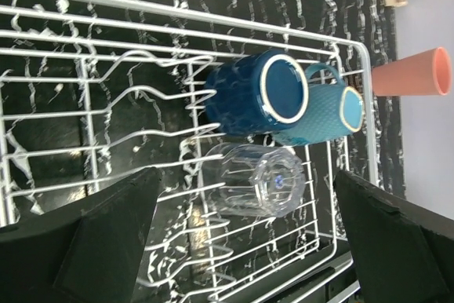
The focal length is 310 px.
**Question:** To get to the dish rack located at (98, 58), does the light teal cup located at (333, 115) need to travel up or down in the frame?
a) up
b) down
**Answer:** a) up

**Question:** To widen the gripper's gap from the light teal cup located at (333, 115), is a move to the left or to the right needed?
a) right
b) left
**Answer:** b) left

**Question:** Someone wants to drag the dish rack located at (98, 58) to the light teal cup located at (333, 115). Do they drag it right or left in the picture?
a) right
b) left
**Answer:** a) right

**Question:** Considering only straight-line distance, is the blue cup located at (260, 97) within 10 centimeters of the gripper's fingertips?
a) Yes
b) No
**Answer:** b) No

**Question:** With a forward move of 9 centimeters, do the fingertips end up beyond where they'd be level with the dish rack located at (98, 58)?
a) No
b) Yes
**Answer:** a) No

